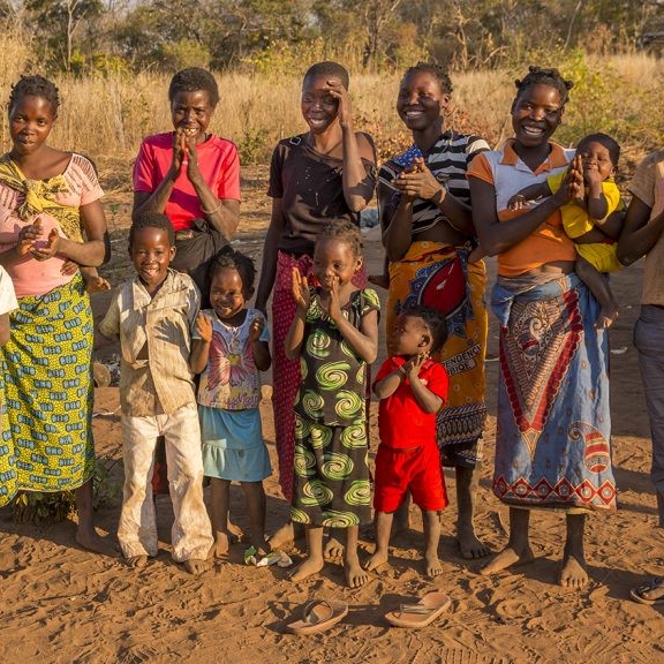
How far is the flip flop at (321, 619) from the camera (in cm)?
344.1
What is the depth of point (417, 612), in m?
3.426
